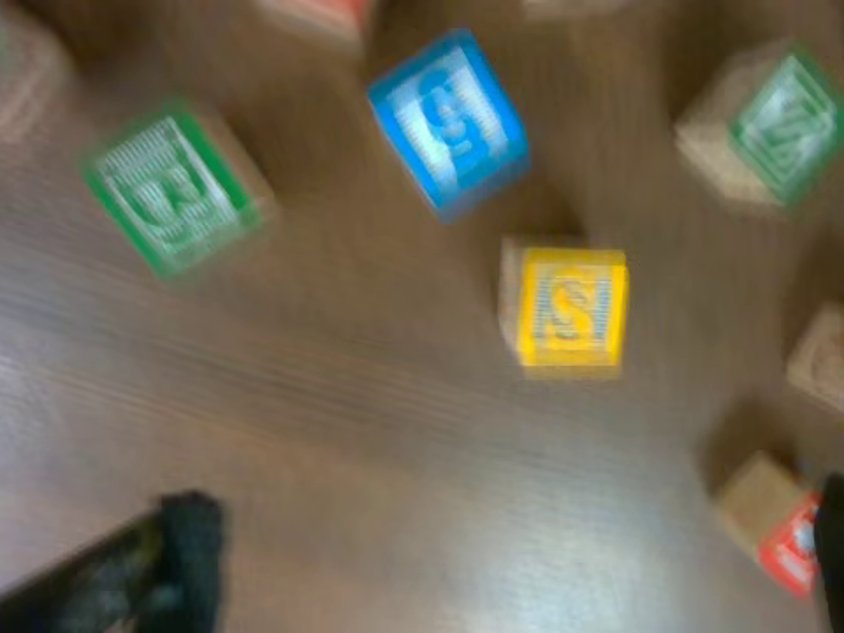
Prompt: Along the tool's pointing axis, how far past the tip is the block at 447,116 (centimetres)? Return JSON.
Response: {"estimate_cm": 8.0}

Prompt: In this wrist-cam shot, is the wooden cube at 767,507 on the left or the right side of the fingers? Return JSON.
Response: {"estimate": "right"}

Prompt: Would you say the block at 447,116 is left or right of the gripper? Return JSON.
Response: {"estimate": "left"}

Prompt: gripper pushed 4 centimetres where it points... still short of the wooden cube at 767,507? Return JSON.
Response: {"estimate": true}

